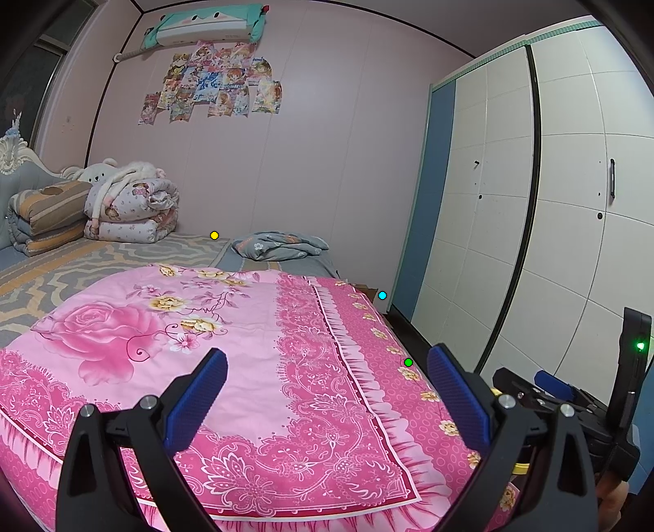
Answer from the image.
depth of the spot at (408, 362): 0.54 m
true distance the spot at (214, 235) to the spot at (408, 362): 1.69 m
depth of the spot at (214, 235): 1.76 m
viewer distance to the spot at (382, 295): 2.08 m
